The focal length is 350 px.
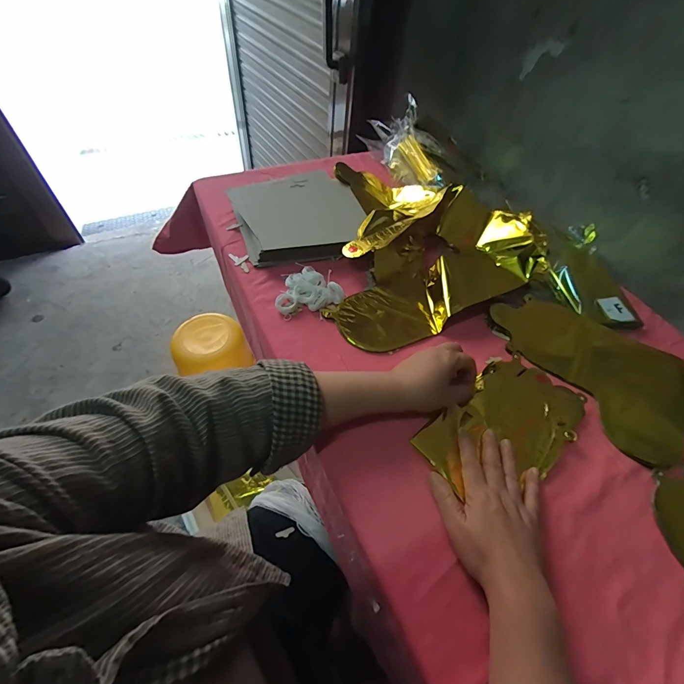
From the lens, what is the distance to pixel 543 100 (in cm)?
60.7

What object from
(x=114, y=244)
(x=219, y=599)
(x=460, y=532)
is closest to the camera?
(x=219, y=599)

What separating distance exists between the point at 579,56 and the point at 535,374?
0.51 m

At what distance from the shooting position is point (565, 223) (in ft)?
2.15

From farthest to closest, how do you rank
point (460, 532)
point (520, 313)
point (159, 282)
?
point (159, 282), point (520, 313), point (460, 532)

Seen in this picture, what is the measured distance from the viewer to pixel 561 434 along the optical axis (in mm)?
417

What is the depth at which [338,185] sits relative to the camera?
24.35 inches

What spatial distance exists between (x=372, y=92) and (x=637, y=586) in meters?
1.01

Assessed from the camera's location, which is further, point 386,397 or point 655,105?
point 655,105

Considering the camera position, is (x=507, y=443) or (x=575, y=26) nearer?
(x=507, y=443)

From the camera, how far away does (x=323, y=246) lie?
0.54 metres

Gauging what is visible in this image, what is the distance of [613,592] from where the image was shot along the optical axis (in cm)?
32.8

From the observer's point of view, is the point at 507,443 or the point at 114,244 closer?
the point at 507,443

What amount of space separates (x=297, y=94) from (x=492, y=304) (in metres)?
1.51

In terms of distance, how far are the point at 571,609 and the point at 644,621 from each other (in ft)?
0.21

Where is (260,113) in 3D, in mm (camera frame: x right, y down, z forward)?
(-345, -962, 1447)

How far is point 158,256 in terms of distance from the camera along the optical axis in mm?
1552

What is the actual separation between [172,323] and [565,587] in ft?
4.71

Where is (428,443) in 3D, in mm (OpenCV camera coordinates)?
(97, 113, 387)

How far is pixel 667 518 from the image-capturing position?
1.239 ft

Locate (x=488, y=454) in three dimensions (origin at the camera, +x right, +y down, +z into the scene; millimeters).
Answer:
(164, 126, 387)

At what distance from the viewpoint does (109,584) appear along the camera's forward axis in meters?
0.18

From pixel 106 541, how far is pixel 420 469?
0.913 feet
